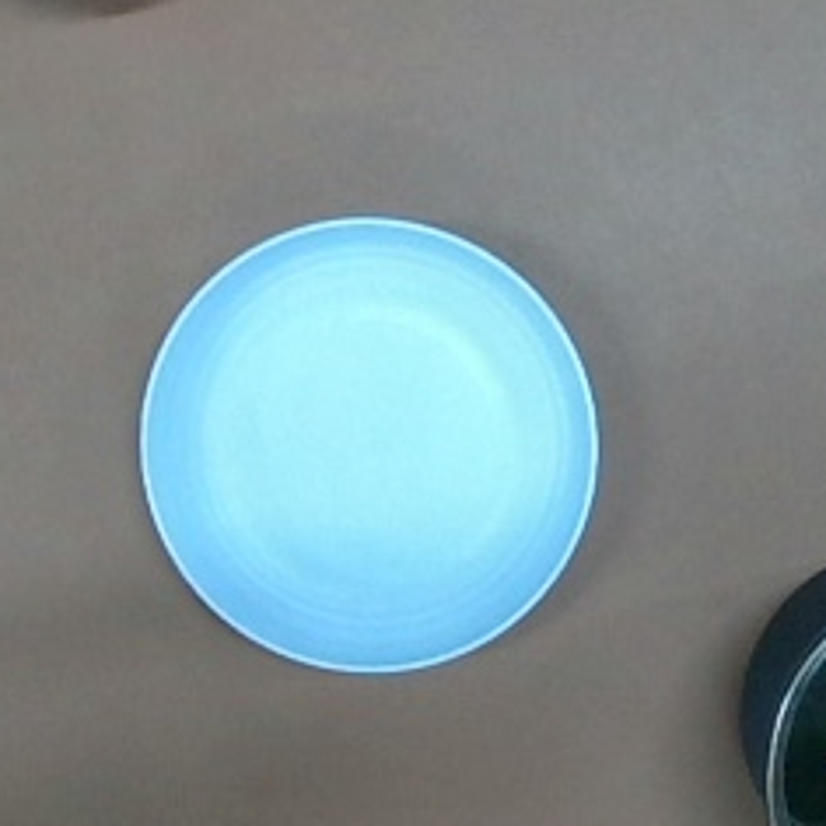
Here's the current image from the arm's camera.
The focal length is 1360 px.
Any idea how wide the blue plate is? Give it in metres.
~0.200 m
distance from camera to the blue plate? Give it in metres.
~0.612 m
